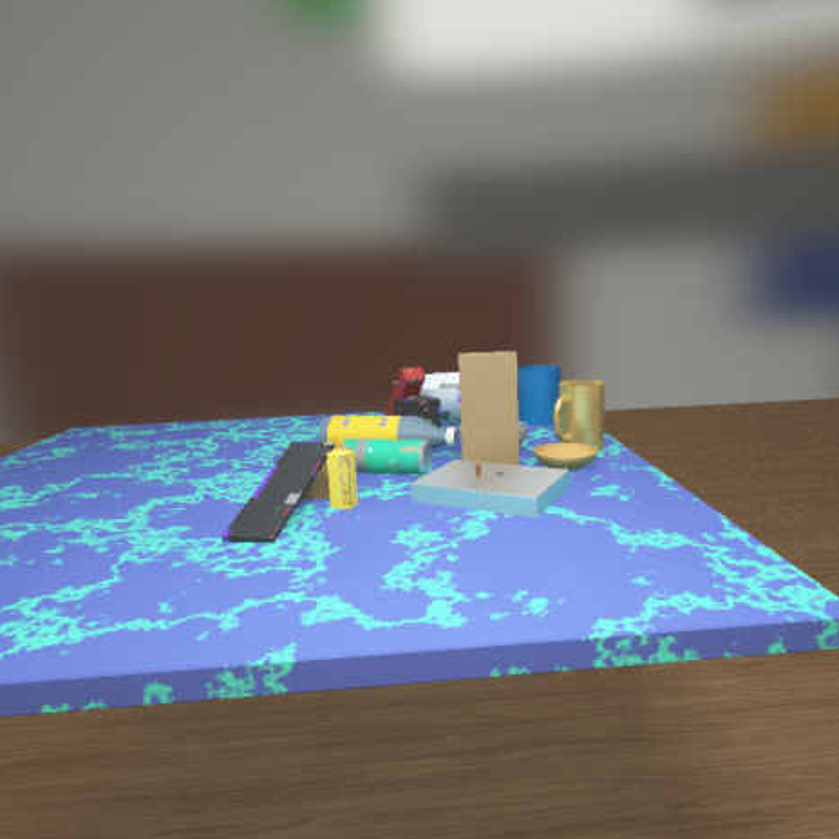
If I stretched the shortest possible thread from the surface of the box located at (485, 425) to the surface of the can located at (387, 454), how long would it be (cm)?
4.8 centimetres
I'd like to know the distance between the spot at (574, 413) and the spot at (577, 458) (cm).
13.5 centimetres
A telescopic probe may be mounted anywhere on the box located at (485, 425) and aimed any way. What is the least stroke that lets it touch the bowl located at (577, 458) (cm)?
2.4 centimetres
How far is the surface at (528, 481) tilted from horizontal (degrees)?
0°
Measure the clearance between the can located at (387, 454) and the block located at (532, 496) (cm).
3.7 centimetres
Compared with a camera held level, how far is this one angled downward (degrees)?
11°
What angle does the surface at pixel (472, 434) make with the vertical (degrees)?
0°
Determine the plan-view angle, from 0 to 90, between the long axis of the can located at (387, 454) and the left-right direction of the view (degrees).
18°
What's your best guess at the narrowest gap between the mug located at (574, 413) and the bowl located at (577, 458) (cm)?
1.7 centimetres
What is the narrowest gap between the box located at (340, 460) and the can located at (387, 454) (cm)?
11.7 centimetres
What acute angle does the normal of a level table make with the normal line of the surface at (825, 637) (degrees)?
90°
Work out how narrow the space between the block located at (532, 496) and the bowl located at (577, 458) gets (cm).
4.9 centimetres
